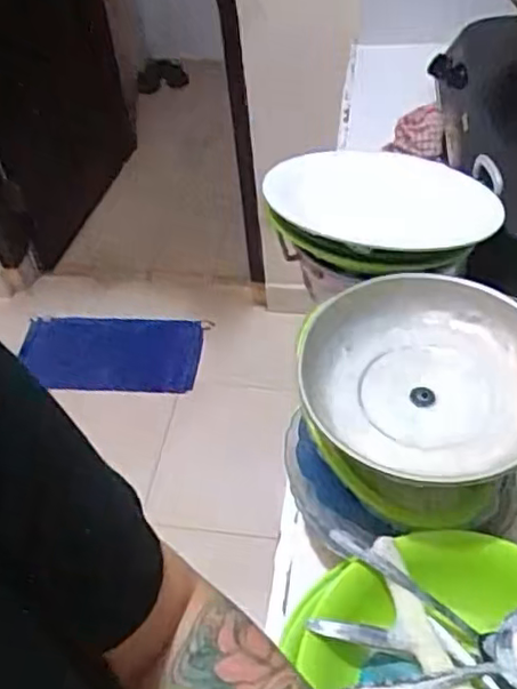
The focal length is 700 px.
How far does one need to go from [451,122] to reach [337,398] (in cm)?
61.1

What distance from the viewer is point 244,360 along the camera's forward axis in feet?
6.399

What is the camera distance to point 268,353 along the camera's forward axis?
1945 mm

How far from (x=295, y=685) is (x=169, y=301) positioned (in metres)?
1.822

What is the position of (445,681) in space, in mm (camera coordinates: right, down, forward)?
(127, 228, 481)

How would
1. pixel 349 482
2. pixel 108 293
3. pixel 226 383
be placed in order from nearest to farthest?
pixel 349 482 < pixel 226 383 < pixel 108 293

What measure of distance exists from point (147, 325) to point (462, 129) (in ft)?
3.725

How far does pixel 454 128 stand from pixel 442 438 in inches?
24.88

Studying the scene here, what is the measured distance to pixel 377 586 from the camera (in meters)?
0.524

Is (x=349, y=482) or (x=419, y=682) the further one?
(x=349, y=482)

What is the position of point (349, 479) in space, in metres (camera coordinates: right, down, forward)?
(0.078, 0.115, 0.599)

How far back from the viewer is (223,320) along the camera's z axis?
207.5 cm

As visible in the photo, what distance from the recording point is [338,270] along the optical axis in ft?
2.385

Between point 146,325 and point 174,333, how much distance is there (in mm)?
82

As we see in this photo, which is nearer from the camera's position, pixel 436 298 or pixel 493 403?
pixel 493 403

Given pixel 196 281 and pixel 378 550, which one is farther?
pixel 196 281

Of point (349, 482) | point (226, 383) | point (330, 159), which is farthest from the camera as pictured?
point (226, 383)

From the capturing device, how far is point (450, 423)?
1.833ft

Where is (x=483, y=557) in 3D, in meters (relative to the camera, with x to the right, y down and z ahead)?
(0.168, 0.159, 0.526)

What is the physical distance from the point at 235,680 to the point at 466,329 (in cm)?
37.3

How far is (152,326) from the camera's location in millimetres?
1937

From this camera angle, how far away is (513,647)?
0.499m

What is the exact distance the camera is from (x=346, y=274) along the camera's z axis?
72.8 centimetres
